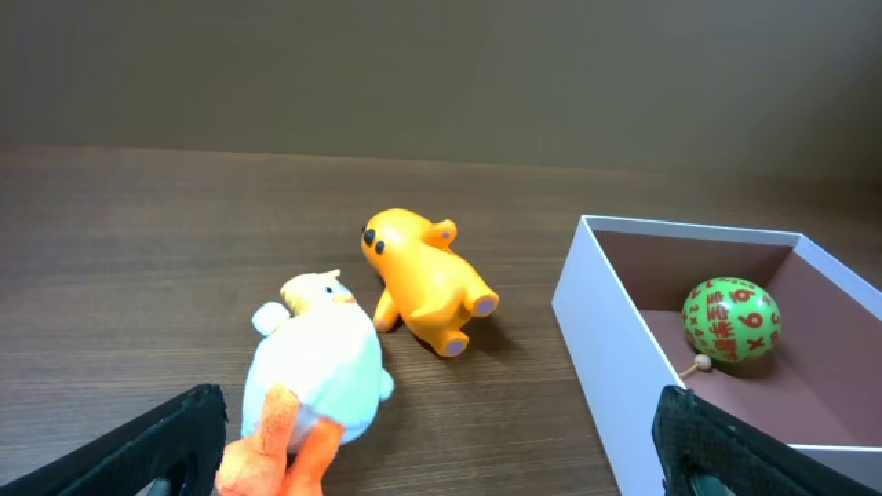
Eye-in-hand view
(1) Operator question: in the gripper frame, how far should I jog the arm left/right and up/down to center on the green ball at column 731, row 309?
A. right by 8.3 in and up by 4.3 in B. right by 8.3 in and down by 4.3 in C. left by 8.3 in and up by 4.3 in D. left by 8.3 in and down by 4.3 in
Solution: B.
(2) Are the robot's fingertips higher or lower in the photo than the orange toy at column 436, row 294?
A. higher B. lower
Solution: B.
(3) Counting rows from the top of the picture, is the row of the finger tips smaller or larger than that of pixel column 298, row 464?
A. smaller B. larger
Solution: A.
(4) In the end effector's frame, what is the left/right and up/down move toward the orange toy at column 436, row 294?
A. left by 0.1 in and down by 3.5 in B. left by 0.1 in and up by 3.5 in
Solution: A.
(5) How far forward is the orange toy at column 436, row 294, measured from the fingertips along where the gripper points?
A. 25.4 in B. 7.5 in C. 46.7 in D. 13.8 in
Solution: B.
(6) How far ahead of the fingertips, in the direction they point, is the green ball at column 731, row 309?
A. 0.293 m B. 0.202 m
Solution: B.
